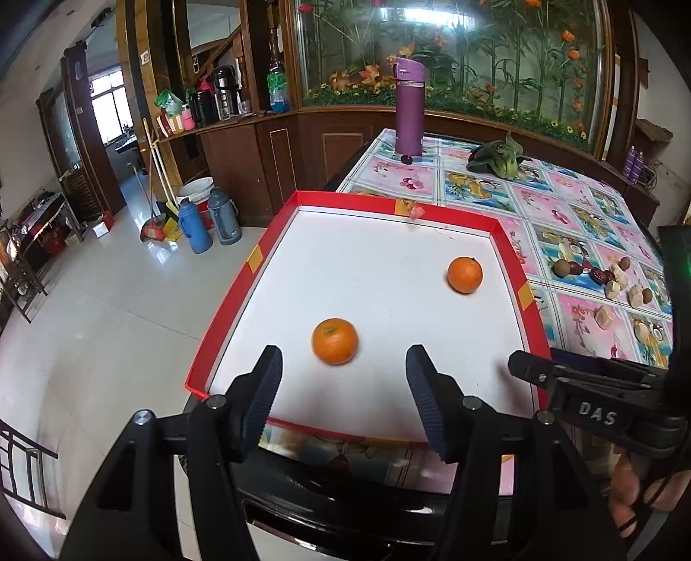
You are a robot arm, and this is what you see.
Operator: I need the depth offset of the leafy green vegetable located at 498,157 relative to the red-rimmed tray located at 225,302, please. (Unit: meters) Answer in a sentence.
Robot: The distance from the camera to the leafy green vegetable located at 498,157 minus the distance to the red-rimmed tray located at 225,302 comes out to 0.21 m.
Operator: how far is the leafy green vegetable located at 498,157 from the red-rimmed tray located at 225,302 in real life
(Unit: meters) Answer in a sentence.
Robot: Between the red-rimmed tray located at 225,302 and the leafy green vegetable located at 498,157, the distance is 0.53 m.
Operator: Between the purple flask located at 409,108 and point 505,298, which is further from where the shot was taken? Answer in a sentence.
Robot: Between point 505,298 and the purple flask located at 409,108, the one lying at greater depth is the purple flask located at 409,108.
Operator: How far away from the viewer does point 280,217 sit? (Unit: meters) Answer in a sentence.
Robot: From where the picture was taken, point 280,217 is about 0.29 m away.
